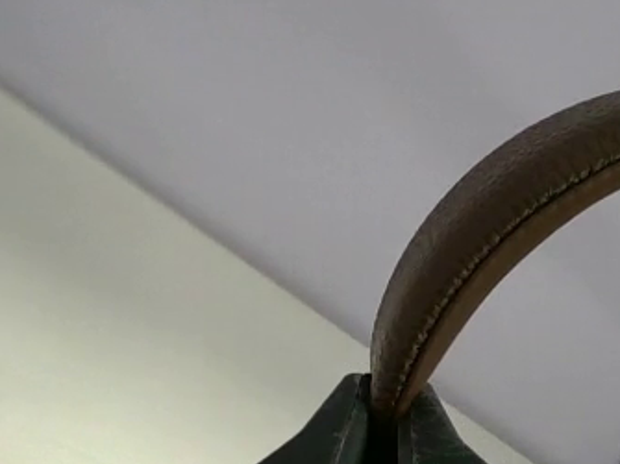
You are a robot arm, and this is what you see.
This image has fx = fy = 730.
- Find the difference in distance from the camera, the point at (210, 346) versus the point at (496, 67).
- 8.6 centimeters.
- How far is the point at (384, 41) from where the picture was taken?
- 52.5 centimeters.
- Along the viewing direction, how far away is the point at (211, 84)?
- 57.1 centimeters.
- Measure how far the point at (384, 41) and the point at (211, 84) are from each other.
- 13.5 centimeters.
- Would the point at (426, 37) be more than 30 centimeters from the camera in this shot? Yes or no?
- Yes.
- distance camera the point at (393, 370)
- 12.1 centimeters.
- What's the depth to the point at (567, 6)?
- 48.4 centimeters.
